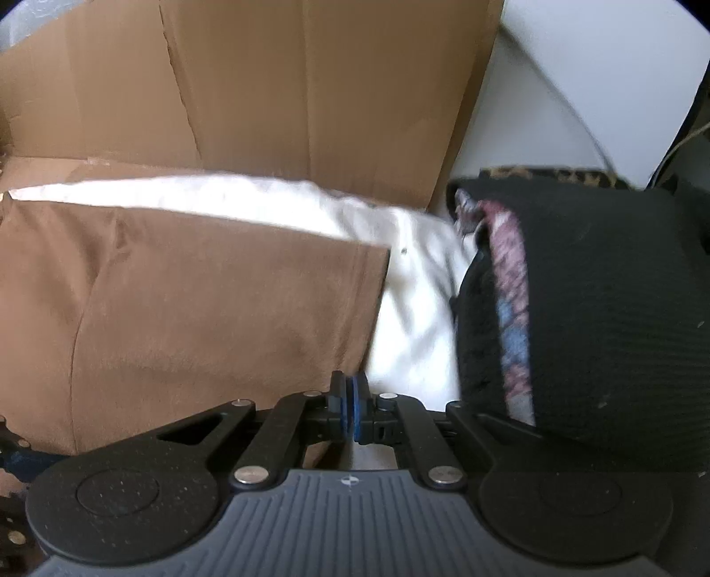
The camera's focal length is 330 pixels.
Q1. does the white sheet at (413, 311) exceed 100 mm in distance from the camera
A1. Yes

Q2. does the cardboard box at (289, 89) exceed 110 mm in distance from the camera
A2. Yes

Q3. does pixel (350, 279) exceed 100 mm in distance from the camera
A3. Yes

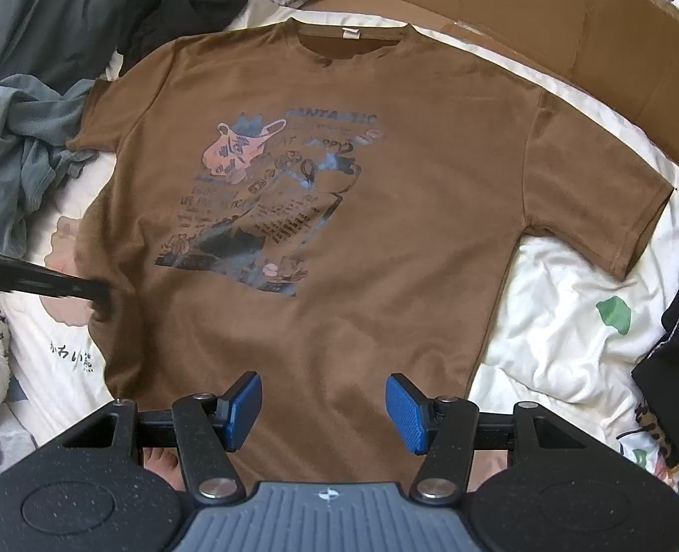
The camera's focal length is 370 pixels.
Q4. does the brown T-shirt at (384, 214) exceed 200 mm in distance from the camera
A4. Yes

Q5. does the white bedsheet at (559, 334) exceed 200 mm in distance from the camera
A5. Yes

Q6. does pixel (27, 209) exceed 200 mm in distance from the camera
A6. Yes

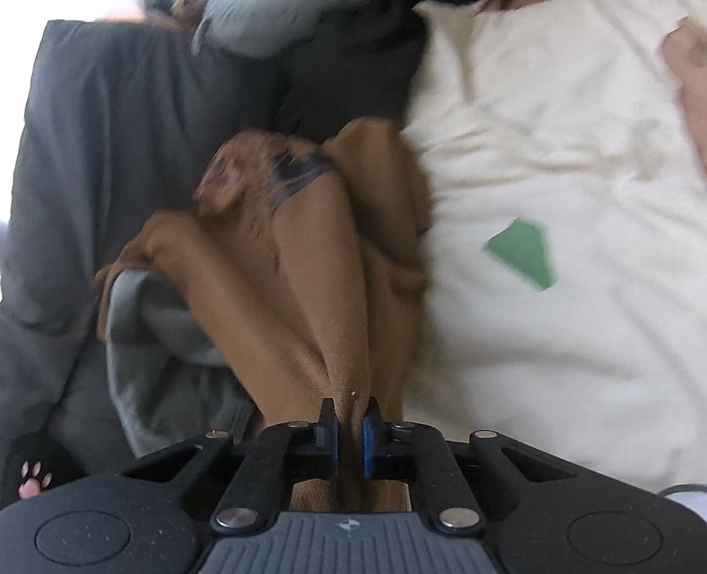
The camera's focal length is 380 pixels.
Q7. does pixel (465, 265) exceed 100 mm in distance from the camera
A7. Yes

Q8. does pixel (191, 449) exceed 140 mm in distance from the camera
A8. No

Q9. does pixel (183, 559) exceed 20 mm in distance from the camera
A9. Yes

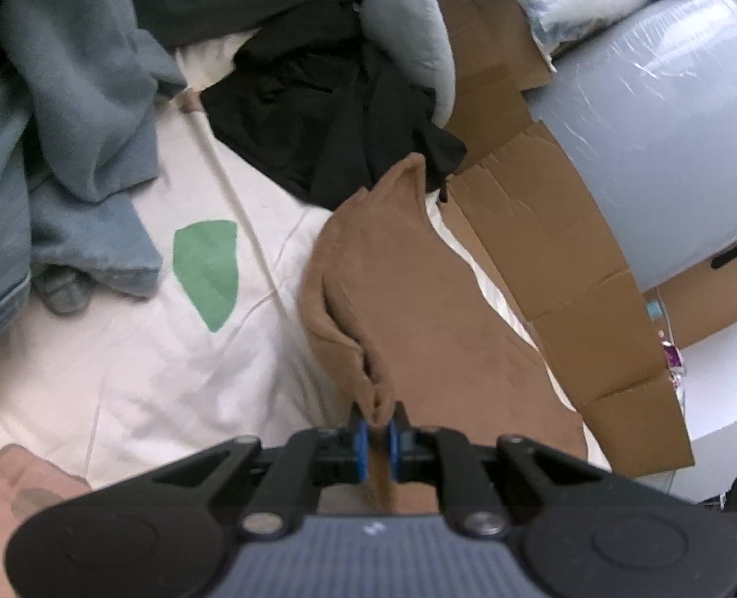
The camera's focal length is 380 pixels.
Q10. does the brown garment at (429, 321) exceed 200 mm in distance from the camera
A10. Yes

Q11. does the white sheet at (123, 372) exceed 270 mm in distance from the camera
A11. No

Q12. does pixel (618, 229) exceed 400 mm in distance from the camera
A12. Yes

